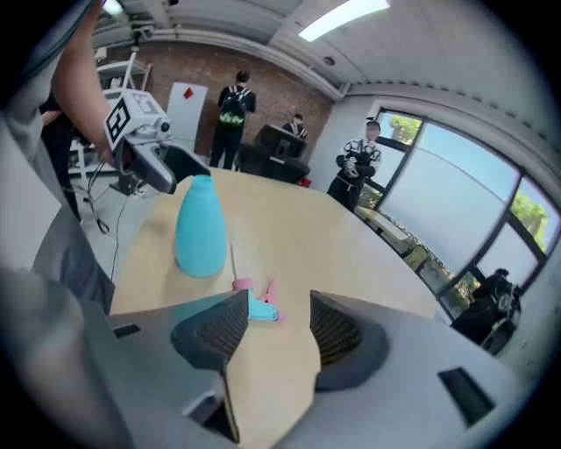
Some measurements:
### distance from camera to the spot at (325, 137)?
The camera is 2.719 meters from the spot at (325, 137).

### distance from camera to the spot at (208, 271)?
The camera is 0.207 meters from the spot at (208, 271).

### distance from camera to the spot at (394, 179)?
The camera is 1.747 meters from the spot at (394, 179).

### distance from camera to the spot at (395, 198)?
The camera is 1.778 meters from the spot at (395, 198).

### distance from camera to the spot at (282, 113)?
The camera is 2.289 meters from the spot at (282, 113).

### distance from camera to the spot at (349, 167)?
The camera is 1.314 meters from the spot at (349, 167).

